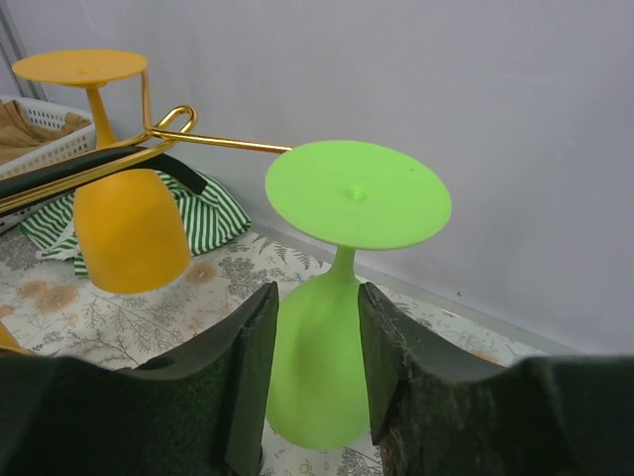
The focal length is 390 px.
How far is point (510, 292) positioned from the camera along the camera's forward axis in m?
0.46

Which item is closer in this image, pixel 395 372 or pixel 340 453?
pixel 395 372

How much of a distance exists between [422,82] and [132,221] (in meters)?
0.29

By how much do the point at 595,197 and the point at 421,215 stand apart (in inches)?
11.94

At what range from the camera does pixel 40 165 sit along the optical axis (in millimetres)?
545

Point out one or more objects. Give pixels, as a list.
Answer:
- green wine glass [352,198]

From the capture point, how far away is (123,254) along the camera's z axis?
286mm

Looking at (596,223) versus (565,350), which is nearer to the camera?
(596,223)

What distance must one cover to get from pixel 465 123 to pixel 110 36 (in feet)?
1.67

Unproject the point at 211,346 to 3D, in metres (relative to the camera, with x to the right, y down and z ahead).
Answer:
(-0.024, 0.023, 0.085)

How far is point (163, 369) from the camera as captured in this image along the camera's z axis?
6.9cm

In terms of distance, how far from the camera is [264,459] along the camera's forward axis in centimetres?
33.1

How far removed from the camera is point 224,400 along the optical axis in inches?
2.82

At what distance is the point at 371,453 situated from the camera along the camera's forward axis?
1.127ft

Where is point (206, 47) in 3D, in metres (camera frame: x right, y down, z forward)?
(-0.142, -0.243, 0.479)

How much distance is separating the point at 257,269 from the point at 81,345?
0.22 meters

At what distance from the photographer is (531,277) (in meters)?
0.43
